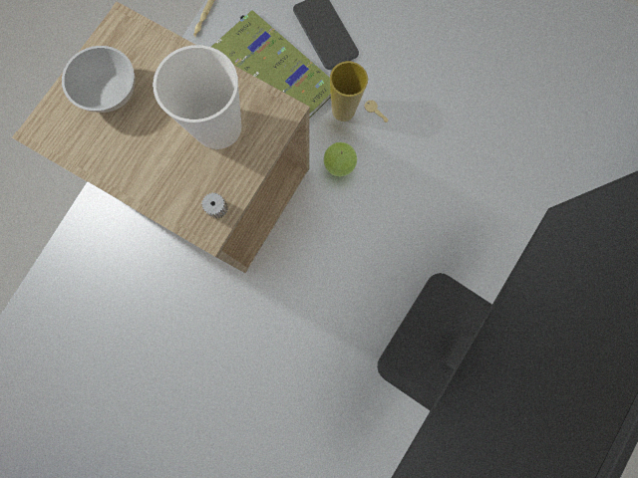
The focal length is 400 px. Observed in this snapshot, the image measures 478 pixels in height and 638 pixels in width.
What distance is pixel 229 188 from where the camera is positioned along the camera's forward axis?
0.512 meters

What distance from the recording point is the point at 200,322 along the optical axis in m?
0.714

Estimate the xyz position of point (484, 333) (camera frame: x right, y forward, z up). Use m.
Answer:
(0.242, 0.582, -0.137)

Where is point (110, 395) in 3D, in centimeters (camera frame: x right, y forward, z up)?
(-36.1, 69.0, -27.1)

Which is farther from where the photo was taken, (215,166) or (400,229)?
(400,229)

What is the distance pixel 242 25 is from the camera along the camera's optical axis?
799mm

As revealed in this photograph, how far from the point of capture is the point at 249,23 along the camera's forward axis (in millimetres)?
800

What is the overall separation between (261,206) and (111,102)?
29.9cm

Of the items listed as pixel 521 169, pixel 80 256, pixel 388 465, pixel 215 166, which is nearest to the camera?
pixel 215 166

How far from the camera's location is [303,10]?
818mm

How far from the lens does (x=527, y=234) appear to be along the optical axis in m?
0.756

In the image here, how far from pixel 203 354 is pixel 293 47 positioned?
611 mm

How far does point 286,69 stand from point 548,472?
741mm

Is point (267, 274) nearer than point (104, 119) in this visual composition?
No

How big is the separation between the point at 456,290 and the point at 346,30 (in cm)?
56.1

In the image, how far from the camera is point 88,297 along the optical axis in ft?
2.354

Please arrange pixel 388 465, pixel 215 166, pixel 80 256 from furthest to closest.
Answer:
pixel 80 256 > pixel 388 465 > pixel 215 166

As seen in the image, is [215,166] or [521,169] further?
[521,169]

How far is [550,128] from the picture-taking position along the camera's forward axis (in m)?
0.794

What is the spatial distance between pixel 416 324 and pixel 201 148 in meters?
0.465

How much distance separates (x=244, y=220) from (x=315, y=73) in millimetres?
323

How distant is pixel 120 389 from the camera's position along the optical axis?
0.692 m

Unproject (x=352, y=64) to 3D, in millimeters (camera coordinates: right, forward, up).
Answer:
(58, 688, 302)
